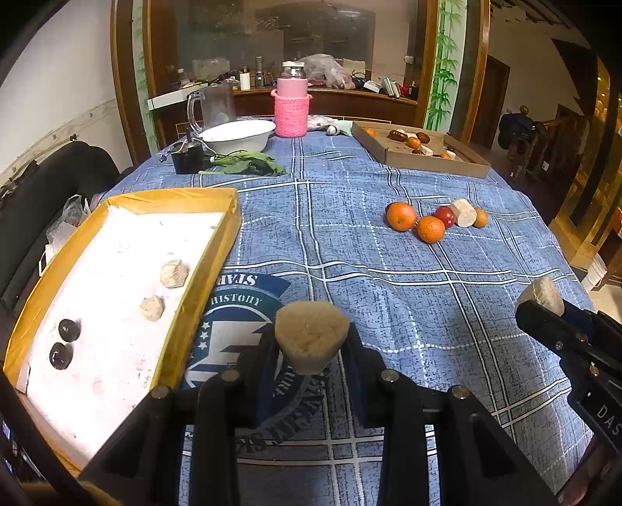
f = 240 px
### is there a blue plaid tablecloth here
Yes.

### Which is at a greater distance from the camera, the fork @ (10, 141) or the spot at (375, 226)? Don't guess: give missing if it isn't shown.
missing

